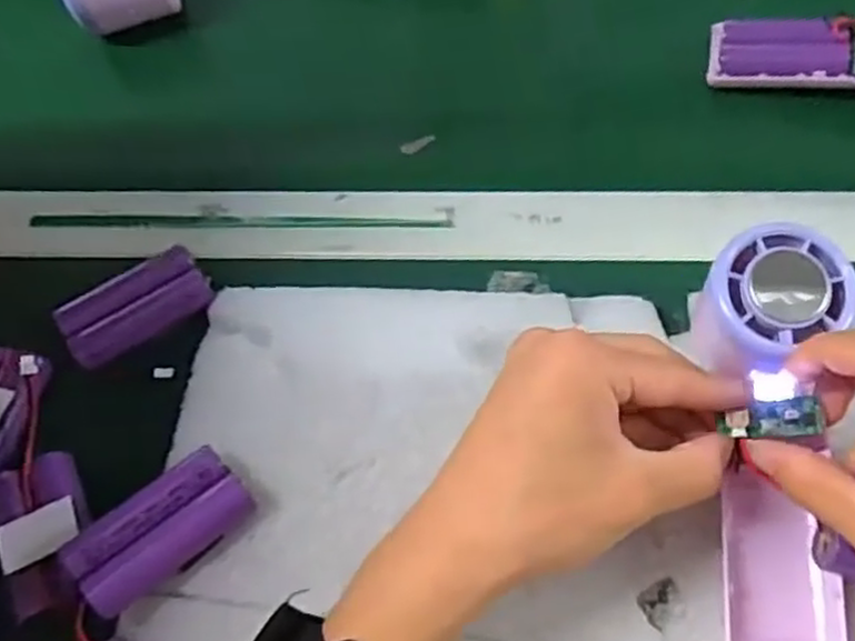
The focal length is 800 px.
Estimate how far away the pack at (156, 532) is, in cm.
31.4
